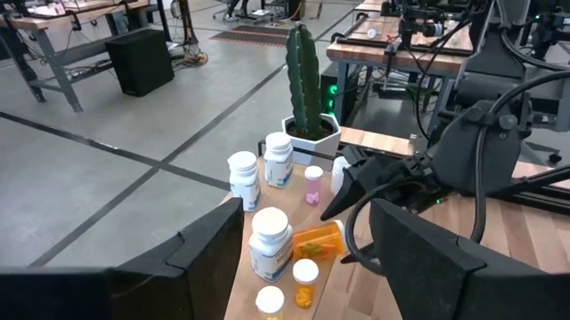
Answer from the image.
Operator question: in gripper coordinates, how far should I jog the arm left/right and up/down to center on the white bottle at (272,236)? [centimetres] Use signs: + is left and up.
(+2.7, -12.4)
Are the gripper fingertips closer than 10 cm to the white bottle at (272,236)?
No
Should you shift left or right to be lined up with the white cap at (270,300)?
left
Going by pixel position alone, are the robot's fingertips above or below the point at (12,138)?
Below
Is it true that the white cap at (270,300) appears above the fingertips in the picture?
No
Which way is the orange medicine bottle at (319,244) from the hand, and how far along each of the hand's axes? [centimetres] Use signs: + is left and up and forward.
(-2.8, -15.9, +20.0)
